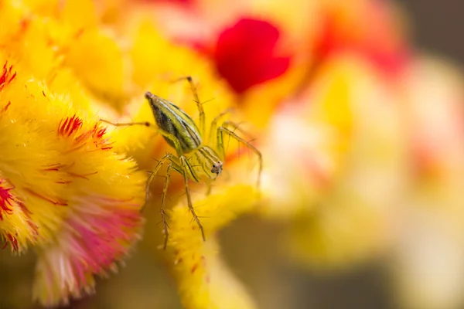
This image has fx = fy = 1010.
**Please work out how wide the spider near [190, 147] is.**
I'd put it at 1.5 centimeters.

